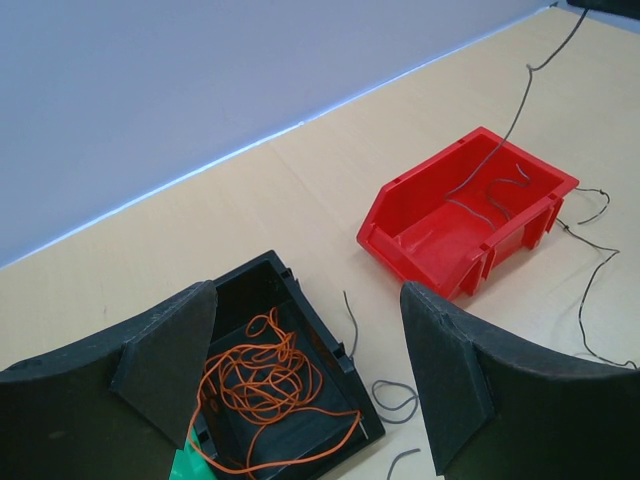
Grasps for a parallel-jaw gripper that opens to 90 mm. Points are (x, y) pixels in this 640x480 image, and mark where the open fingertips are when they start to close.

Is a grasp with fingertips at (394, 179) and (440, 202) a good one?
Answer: Yes

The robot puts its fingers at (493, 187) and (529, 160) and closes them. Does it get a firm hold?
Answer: Yes

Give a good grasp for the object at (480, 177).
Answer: [[470, 244], [502, 280]]

